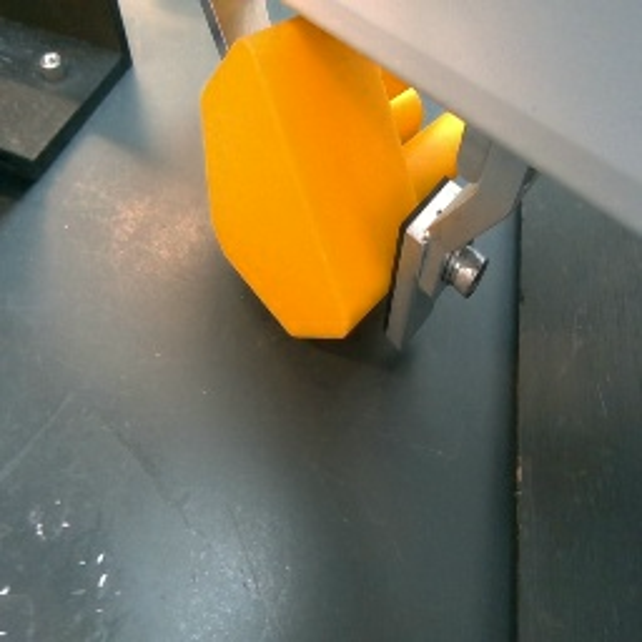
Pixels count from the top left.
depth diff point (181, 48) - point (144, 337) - 8 centimetres
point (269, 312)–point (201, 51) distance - 15 centimetres
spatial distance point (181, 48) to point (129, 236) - 11 centimetres
